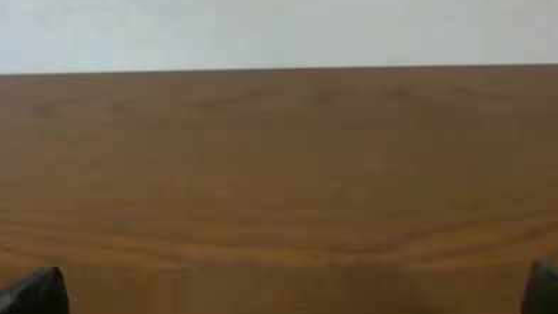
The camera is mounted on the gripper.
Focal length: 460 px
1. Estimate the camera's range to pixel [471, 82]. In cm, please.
55.5
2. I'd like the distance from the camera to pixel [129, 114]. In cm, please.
52.9
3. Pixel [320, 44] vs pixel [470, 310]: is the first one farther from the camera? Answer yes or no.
Yes.
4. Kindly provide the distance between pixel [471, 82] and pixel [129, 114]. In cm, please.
40.9
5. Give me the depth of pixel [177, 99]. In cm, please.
55.4
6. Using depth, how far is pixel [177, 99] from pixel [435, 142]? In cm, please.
29.9
